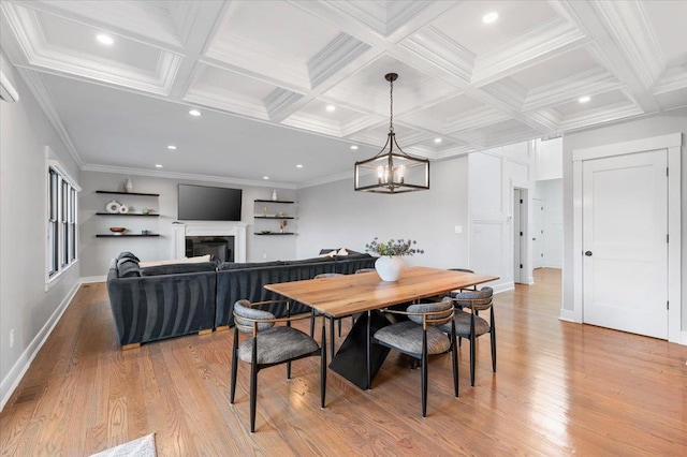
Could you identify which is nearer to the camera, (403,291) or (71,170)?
(403,291)

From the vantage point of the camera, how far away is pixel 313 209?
877 cm

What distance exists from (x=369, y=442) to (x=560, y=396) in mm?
1524

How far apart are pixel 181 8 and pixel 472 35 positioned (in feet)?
6.76

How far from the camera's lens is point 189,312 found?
346cm

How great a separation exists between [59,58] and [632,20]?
14.0 feet

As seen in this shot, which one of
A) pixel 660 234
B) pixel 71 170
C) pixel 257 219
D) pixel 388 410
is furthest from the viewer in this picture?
pixel 257 219

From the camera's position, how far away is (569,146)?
4137mm

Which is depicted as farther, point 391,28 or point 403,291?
point 403,291

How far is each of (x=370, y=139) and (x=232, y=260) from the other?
5.46 m

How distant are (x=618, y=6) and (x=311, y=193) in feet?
24.4

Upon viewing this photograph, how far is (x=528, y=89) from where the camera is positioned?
10.8 feet

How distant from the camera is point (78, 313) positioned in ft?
14.3

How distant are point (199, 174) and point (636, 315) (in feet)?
27.3

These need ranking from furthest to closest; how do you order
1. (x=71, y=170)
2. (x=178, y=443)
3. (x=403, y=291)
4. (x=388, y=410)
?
(x=71, y=170) > (x=403, y=291) > (x=388, y=410) > (x=178, y=443)

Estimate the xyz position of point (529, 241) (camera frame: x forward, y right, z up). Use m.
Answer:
(6.73, 4.03, -0.29)

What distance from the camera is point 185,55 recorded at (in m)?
2.35

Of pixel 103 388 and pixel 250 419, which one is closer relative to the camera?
pixel 250 419

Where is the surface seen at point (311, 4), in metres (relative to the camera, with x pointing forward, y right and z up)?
(1.81, -0.18, 1.30)

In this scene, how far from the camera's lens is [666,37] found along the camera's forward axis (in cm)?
233

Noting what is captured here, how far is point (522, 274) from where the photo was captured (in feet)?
21.9

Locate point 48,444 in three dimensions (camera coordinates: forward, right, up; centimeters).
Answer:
(178, -169, -124)

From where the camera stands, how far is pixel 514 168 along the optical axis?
626 centimetres
